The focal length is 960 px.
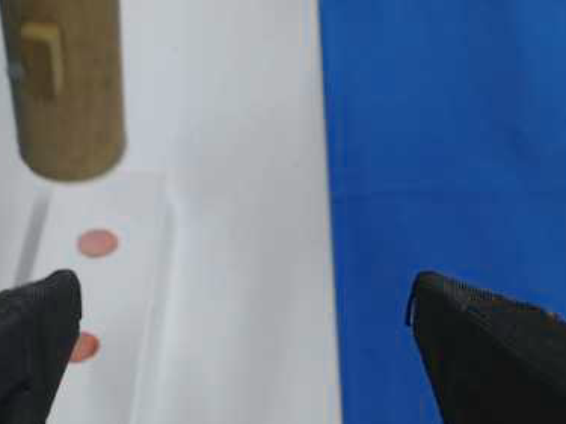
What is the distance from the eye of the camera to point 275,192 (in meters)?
0.50

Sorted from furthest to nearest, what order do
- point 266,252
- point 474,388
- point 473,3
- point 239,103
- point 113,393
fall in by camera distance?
point 473,3 → point 239,103 → point 266,252 → point 113,393 → point 474,388

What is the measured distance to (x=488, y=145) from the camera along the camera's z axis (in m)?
0.53

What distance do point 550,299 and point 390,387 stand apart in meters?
0.09

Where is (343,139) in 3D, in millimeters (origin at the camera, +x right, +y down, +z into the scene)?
(33, -40, 534)

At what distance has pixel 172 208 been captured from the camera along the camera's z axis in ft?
1.61

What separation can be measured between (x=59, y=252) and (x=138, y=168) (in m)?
0.09

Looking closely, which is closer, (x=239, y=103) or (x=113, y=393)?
(x=113, y=393)

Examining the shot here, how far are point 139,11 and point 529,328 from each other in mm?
531

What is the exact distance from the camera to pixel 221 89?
0.56 metres

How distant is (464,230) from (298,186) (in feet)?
0.29

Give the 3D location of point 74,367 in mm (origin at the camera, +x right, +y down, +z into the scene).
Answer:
(-87, 65, 396)

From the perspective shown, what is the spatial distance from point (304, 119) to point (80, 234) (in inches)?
6.07

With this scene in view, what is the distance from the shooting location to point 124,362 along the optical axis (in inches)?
15.66

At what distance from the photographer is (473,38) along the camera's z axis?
0.60m

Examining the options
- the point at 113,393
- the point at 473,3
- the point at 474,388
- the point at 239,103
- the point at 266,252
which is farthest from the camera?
the point at 473,3

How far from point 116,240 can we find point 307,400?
0.390ft

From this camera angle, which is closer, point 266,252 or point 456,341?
point 456,341

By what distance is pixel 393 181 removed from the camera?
509 mm

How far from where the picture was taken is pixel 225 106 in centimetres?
55.3

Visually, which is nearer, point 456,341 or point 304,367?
point 456,341

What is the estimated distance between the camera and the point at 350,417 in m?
0.41

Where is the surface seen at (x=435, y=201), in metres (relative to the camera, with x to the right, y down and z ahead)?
(0.078, -0.005, 0.499)
